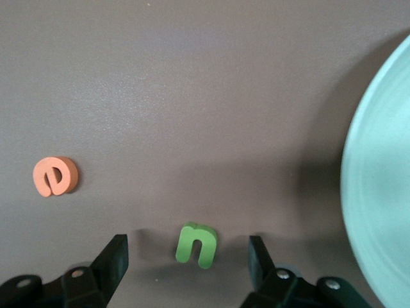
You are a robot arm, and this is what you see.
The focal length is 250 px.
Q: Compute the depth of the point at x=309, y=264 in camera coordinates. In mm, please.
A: roughly 151 millimetres
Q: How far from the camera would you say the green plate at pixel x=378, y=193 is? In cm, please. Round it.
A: roughly 14 centimetres
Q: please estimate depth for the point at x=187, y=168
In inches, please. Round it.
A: roughly 6 inches
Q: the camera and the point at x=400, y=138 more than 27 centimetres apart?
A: no
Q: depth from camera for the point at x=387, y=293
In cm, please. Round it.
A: roughly 13 centimetres
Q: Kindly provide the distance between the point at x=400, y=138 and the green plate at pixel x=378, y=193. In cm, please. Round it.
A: roughly 3 centimetres
